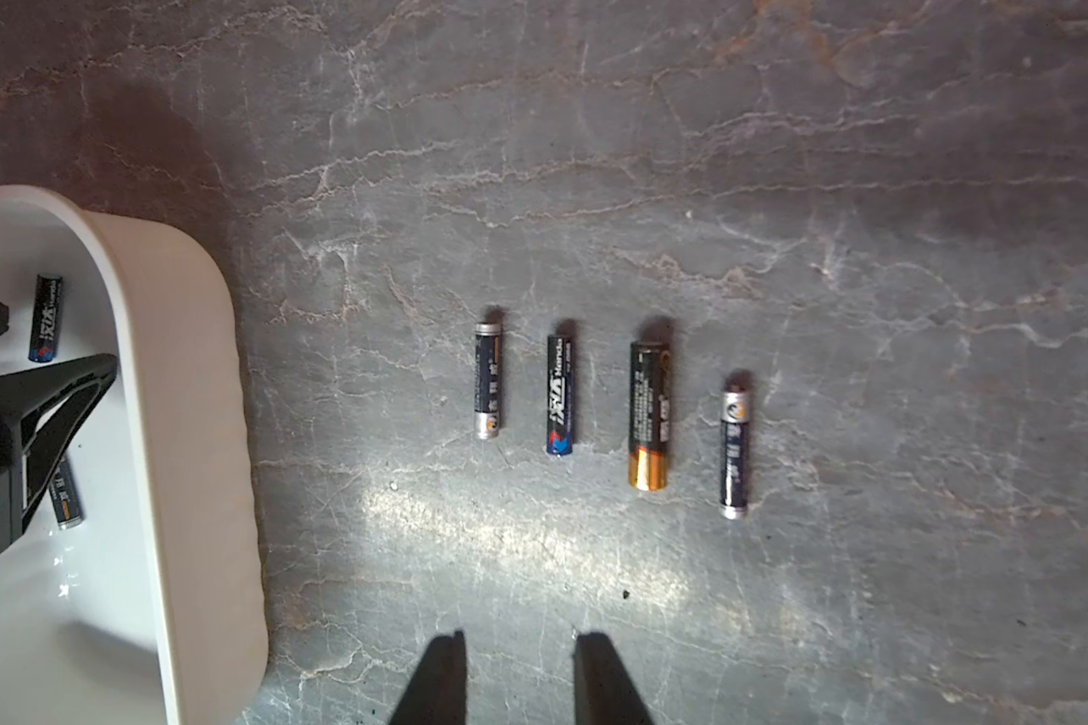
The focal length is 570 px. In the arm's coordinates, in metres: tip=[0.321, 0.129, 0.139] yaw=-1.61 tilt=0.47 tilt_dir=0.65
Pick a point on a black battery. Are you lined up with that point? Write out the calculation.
Black battery: pixel (557, 350)
Spot straight below the gripper: (619, 451)
Error right in the image ~ -0.021 m
Error up in the image ~ 0.036 m
Image right, in the arm's axes = (cos(yaw), sin(yaw)) = (cos(-1.61), sin(-1.61)) = (-0.039, -0.999)
Image up, in the arm's axes = (-sin(yaw), cos(yaw)) = (0.999, -0.039)
Move = error right * image right + error up * image up = -0.021 * (-0.039, -0.999) + 0.036 * (0.999, -0.039) = (0.037, 0.020) m
Goal = tip + move = (0.321, 0.129) + (0.037, 0.020) = (0.358, 0.149) m
Distance to move = sqrt(0.037**2 + 0.020**2) = 0.042 m
Lined up (within 0.02 m)? 0.042 >= 0.02, so no
